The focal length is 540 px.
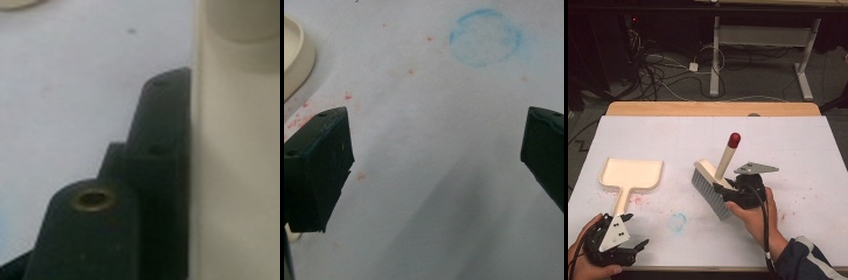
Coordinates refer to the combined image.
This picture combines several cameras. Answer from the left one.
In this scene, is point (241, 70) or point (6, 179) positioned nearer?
point (241, 70)

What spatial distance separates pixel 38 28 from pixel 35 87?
0.038 m

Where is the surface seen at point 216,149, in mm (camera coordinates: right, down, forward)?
(13, 2, 88)

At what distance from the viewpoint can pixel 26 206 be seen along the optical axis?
0.204m

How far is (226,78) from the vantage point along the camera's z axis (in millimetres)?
95

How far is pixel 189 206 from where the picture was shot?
84 millimetres

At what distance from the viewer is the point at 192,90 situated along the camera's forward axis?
0.314ft

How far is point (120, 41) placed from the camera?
0.771 ft

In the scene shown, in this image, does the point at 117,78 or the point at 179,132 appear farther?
the point at 117,78

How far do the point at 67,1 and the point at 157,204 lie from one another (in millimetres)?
201

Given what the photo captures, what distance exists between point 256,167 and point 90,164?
0.404ft

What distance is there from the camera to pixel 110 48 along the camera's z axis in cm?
23.4

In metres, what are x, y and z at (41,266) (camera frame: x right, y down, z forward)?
(-0.011, 0.014, 0.063)

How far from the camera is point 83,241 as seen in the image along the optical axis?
2.64 inches

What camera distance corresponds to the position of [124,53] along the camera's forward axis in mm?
230

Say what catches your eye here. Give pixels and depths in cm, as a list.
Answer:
- cream brush handle (271, 174): 8.5 cm
